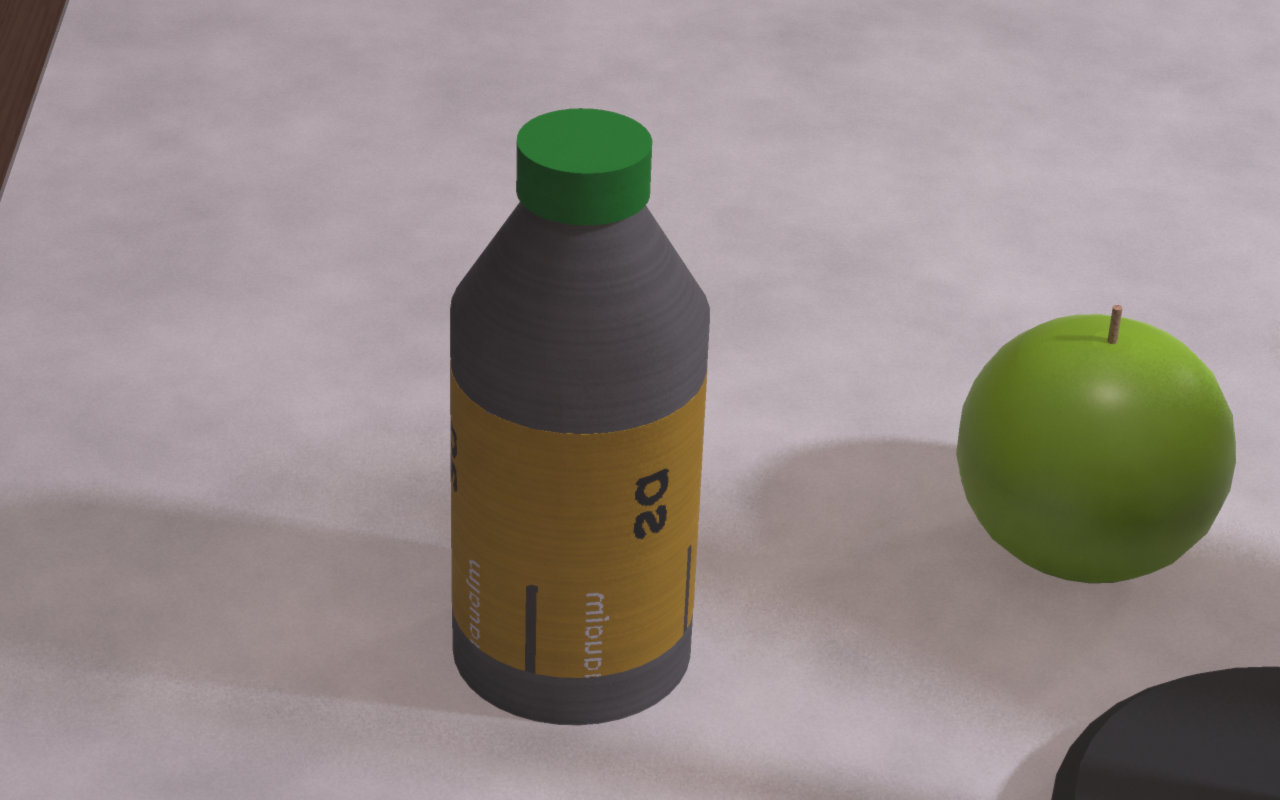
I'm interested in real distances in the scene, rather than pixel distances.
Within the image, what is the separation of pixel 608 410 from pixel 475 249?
0.798ft

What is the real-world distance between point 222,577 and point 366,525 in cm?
4.2

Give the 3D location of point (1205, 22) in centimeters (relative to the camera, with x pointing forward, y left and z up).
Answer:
(97.5, -20.8, 13.9)

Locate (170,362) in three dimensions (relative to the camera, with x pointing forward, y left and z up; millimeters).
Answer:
(765, 136, 11)

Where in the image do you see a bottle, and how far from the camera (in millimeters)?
[576, 436], 592 millimeters

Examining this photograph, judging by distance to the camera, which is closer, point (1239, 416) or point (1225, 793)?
point (1225, 793)

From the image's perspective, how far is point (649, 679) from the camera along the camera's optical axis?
2.103ft

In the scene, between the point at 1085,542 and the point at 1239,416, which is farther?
the point at 1239,416

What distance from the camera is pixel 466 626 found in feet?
2.10

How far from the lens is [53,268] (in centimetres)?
80.5

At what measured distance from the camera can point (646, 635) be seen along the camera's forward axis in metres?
0.63

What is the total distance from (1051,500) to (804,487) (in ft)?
0.29

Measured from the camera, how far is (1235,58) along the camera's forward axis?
0.95 meters

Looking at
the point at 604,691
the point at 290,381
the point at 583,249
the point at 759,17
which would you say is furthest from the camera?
the point at 759,17

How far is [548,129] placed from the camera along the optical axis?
1.927 feet

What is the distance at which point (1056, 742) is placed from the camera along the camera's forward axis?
64.1 centimetres

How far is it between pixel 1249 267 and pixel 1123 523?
7.91 inches

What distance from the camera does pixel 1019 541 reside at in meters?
0.67
